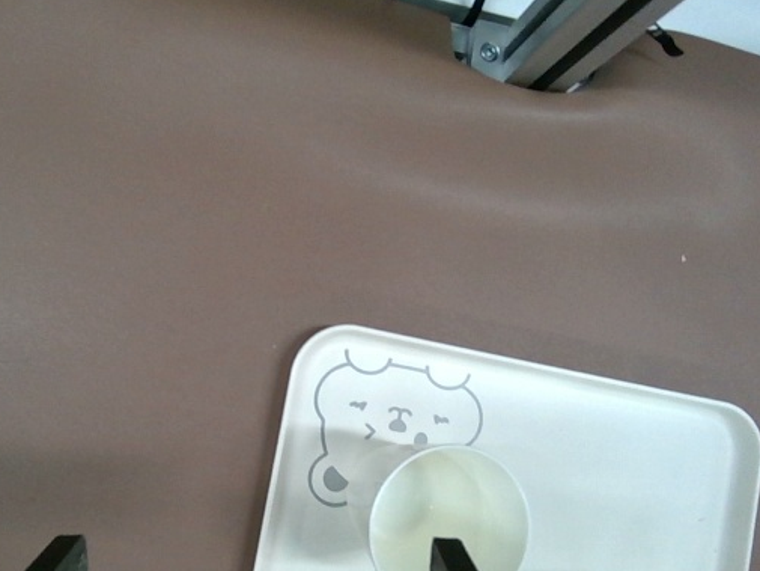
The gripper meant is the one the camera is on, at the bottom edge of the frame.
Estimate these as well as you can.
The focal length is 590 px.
Input: Along the direction of approach, how far does the cup @ (413, 496) lie ahead of the tips?
Output: Around 6.7 inches.
Input: Left or right: which way must the jaws travel to line up with the tray @ (640, 476)?
Output: Right.
Input: Left/right offset of the cup @ (413, 496) with respect to the end effector?
Output: 3.1 inches right.
Input: The tray @ (640, 476) — depth?
Output: Around 14.3 inches.
